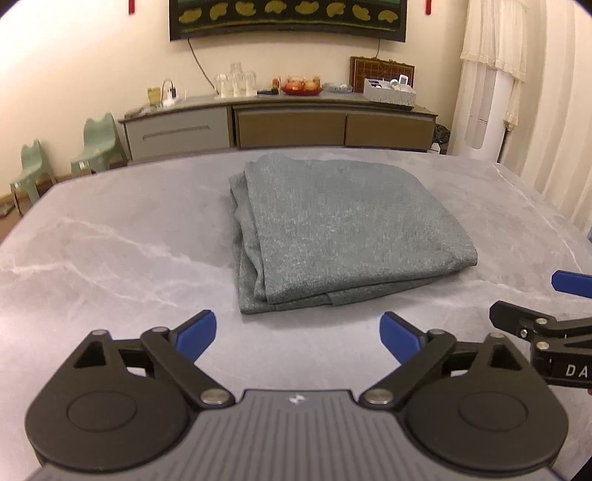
(1) Depth reading at the surface at (411, 276) (inches)? No need to be exact.
Solution: 10
(2) The surface at (332, 14) to the surface at (343, 316), how far (inches)? No need to be exact.
Solution: 67
(3) Please report the distance between the lens and the surface at (457, 291). Answer in inches. No need to be exact.
Solution: 11
(4) Estimate the camera's range to the surface at (332, 14). Answer in inches. No need to be exact.
Solution: 46
(5) Please tell me the depth of the surface at (121, 77) as seen from the camera. Answer in inches. No need to be exact.
Solution: 50
(6) Can you tell me which is farther away, the surface at (224, 61) or the surface at (343, 316)?
Solution: surface at (224, 61)
(7) At what distance from the camera does the surface at (246, 113) appear (inches)? No need to be exact.
Solution: 50
